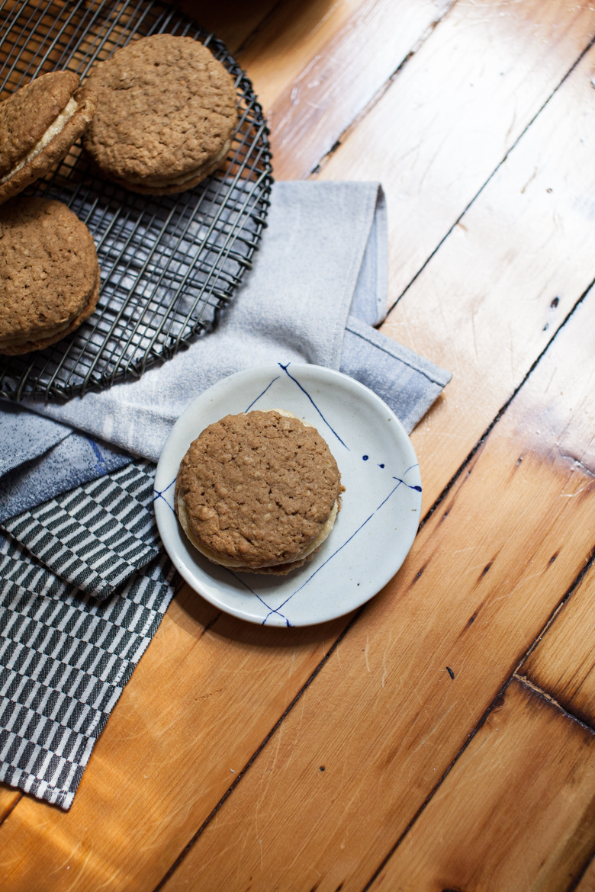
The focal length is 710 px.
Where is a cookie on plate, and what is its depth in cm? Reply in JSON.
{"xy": [258, 492], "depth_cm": 36.3}
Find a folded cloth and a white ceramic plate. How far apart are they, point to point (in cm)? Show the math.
Folded cloth: at (281, 321), depth ≈ 40.4 cm
White ceramic plate: at (358, 517), depth ≈ 38.9 cm
Gap in the image plane ≈ 11.8 cm
Depth gap = 40.4 − 38.9 = 1.5 cm
Straight-line distance = √(gap in the image plane² + depth gap²) = √(11.8² + 1.5²) = 11.9 cm
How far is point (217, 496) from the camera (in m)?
0.36
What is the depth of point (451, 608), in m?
0.40
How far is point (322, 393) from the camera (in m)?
0.39
